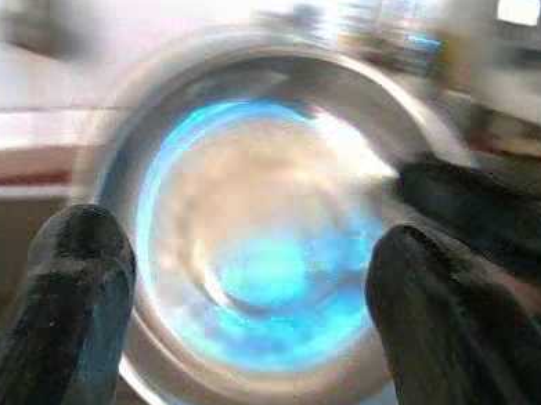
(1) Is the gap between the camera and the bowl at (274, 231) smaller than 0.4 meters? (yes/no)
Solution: Yes.
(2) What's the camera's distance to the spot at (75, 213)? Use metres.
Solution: 0.096 meters.
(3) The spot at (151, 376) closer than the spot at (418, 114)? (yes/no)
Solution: Yes.
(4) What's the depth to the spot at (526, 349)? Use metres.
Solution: Looks like 0.067 meters.
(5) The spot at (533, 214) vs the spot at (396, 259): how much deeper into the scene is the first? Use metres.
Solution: Something like 0.084 meters.
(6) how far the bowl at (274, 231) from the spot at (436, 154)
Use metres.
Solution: About 0.062 meters, straight-line.
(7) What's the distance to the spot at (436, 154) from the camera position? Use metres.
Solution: Its depth is about 0.198 meters.
